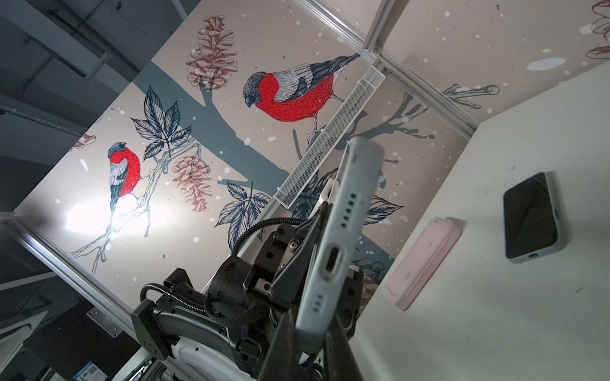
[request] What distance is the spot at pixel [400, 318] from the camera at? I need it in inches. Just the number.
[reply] 20.7
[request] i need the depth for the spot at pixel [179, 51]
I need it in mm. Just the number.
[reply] 803
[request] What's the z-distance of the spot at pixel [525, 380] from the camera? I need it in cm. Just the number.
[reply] 27.1
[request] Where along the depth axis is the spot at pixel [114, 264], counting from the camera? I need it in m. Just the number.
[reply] 0.737
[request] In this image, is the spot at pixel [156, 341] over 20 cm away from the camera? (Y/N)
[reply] Y
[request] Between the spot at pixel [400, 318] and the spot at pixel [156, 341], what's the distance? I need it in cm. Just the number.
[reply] 44.9
